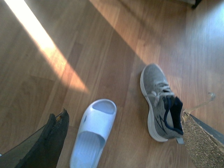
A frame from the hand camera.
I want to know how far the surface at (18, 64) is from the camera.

0.524 m

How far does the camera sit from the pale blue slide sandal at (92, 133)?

0.446 m

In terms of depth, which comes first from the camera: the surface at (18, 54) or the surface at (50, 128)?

the surface at (50, 128)

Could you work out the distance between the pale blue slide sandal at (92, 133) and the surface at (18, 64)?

0.380 m

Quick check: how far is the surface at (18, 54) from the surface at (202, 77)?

0.736 m

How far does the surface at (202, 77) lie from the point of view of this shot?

0.569 m

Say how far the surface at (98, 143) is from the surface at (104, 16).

0.519 m

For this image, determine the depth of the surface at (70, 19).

0.598 m

